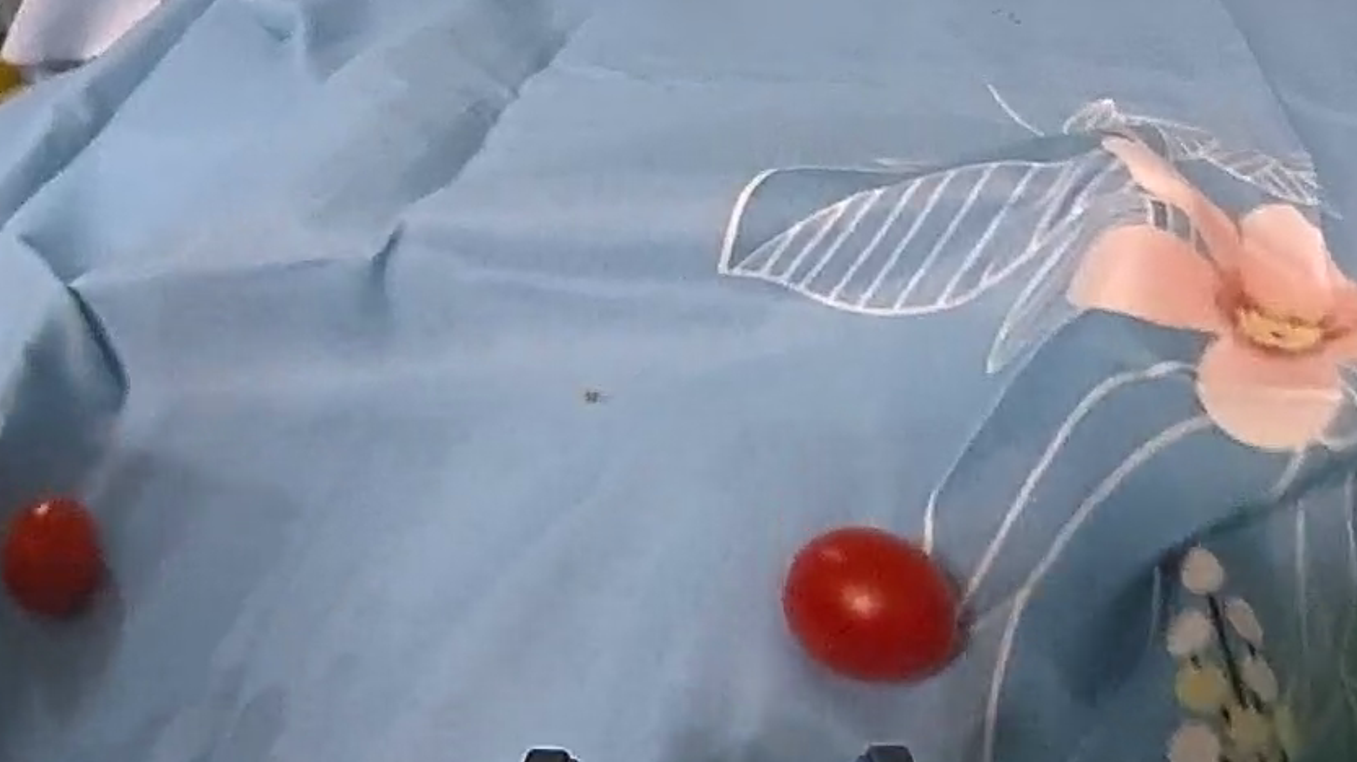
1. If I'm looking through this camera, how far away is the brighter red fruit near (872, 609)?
Around 16.2 cm.
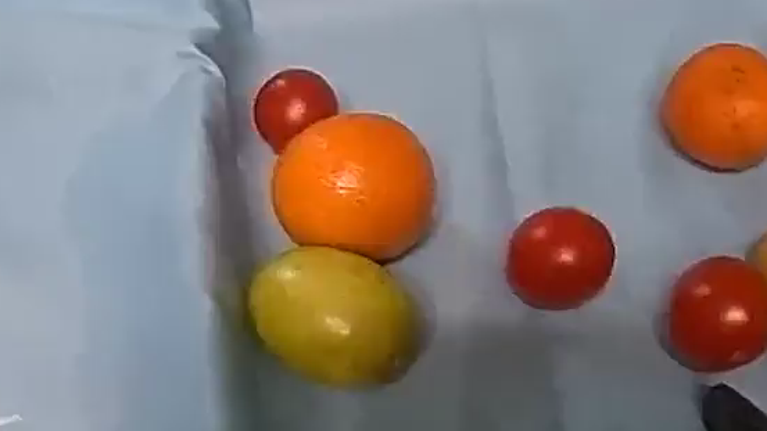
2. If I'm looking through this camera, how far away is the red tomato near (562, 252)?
Around 22.7 cm.
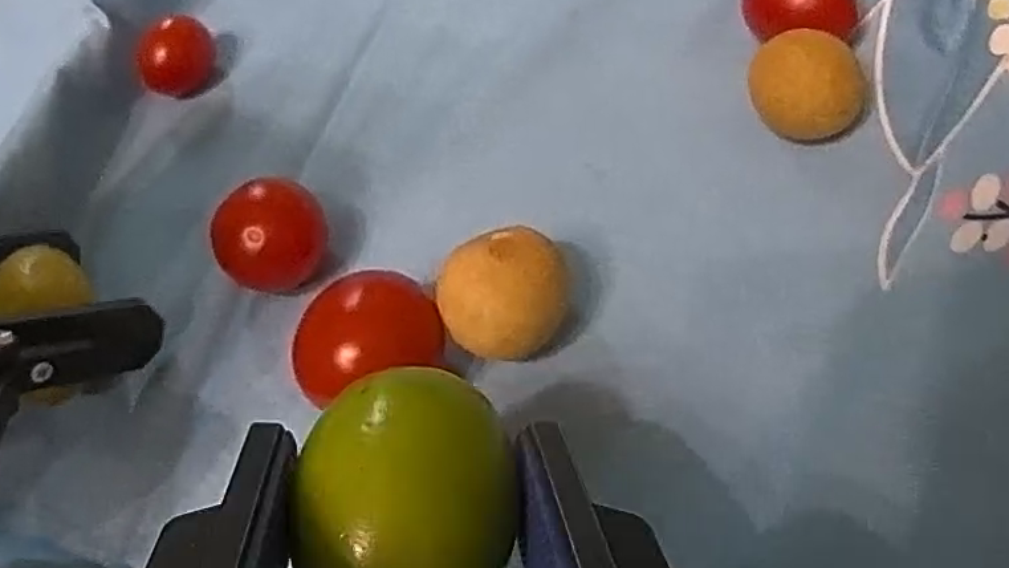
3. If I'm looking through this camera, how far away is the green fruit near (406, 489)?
Around 9.9 cm.
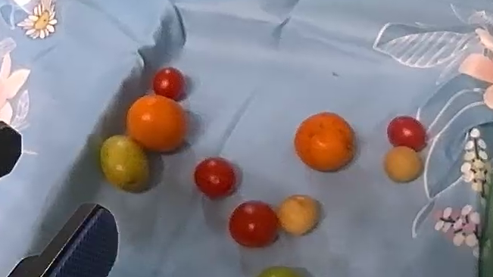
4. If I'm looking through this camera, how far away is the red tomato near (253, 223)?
Around 27.8 cm.
